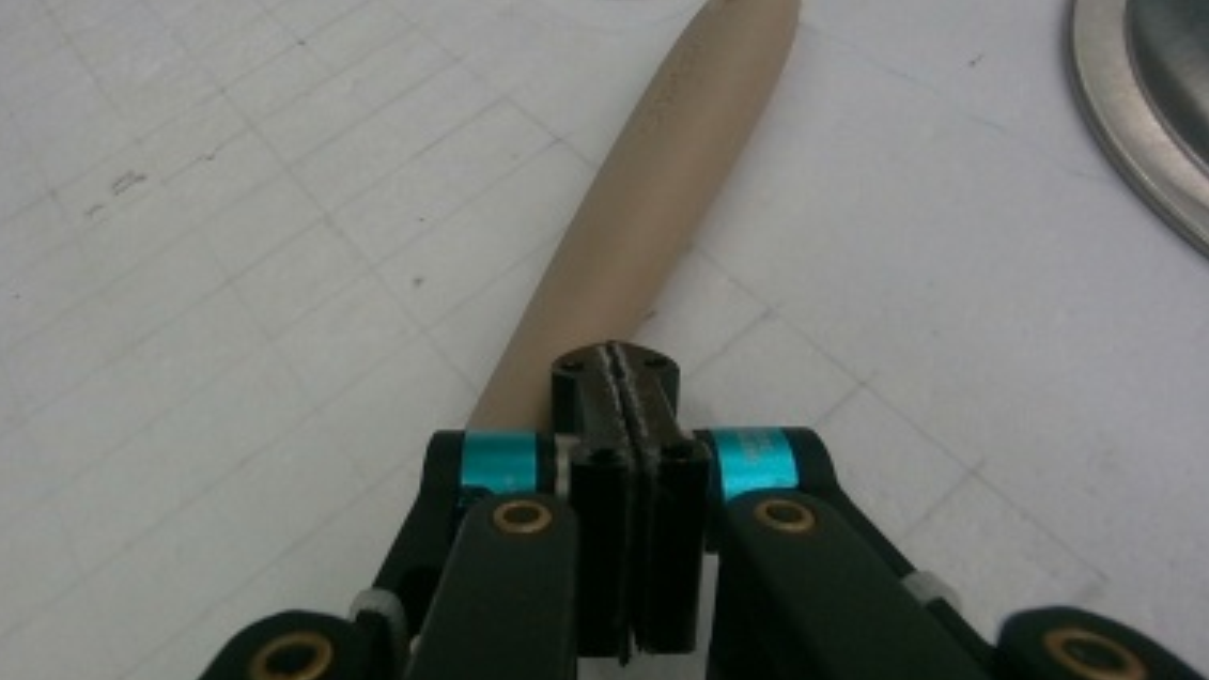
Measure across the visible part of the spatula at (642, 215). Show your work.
True size ≈ 1.7 cm
Opposite edges: (590, 185), (690, 242)
Size in pixels = sqrt((690 - 590)^2 + (242 - 185)^2) = 115 px
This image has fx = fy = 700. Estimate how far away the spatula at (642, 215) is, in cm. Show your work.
Depth = focal length * true size / size in pixels = 700 * 1.7 / 115 = 10.3 cm
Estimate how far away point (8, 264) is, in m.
0.156
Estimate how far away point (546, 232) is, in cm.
13.5
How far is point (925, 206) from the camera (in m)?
0.124
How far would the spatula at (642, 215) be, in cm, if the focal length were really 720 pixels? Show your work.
Depth = focal length * true size / size in pixels = 720 * 1.7 / 115 = 10.6 cm
